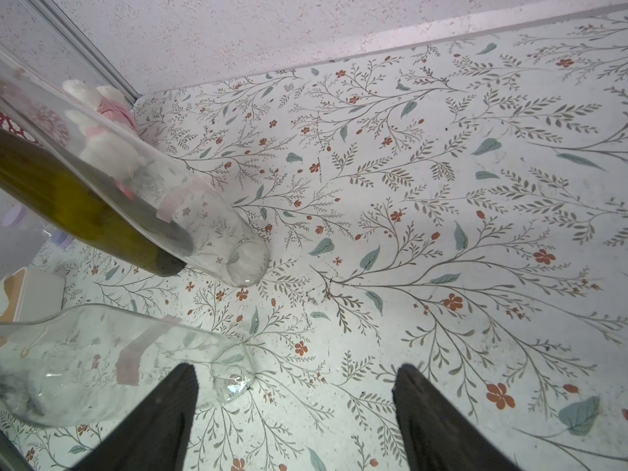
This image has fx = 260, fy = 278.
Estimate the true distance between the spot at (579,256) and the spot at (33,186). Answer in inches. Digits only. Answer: 20.7
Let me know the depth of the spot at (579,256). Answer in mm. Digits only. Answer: 264
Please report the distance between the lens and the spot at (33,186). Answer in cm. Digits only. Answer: 23.8
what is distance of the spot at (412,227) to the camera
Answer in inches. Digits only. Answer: 12.7
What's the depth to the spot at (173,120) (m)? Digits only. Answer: 0.608
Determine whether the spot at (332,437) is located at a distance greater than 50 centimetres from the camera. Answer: nope
